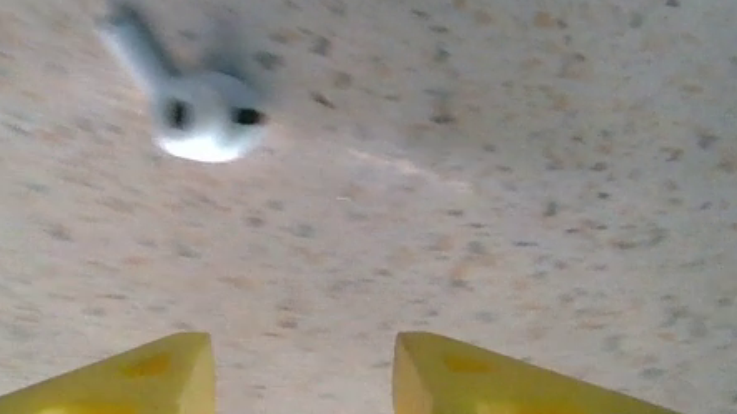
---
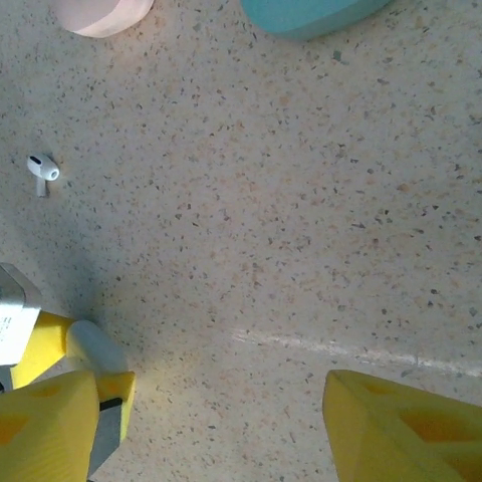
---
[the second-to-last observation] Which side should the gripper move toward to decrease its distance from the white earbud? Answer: left
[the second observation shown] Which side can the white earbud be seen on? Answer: left
